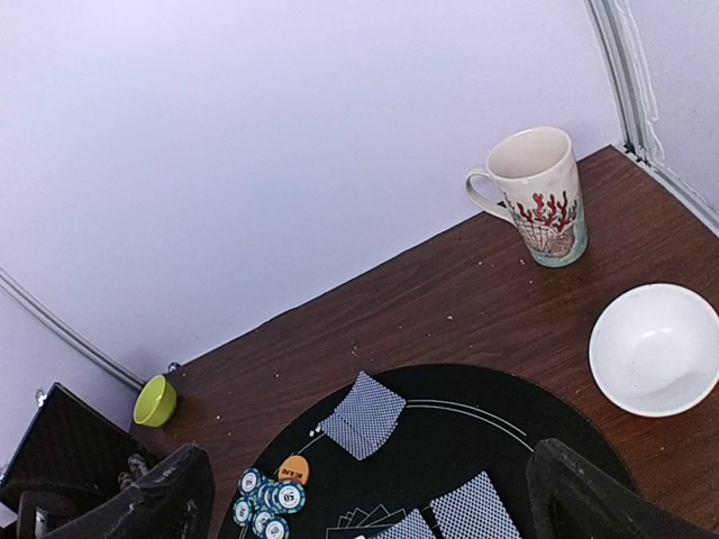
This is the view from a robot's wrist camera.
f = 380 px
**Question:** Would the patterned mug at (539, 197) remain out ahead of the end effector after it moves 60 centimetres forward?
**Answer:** no

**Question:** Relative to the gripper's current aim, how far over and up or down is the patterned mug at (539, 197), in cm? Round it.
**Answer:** right by 16, then up by 2

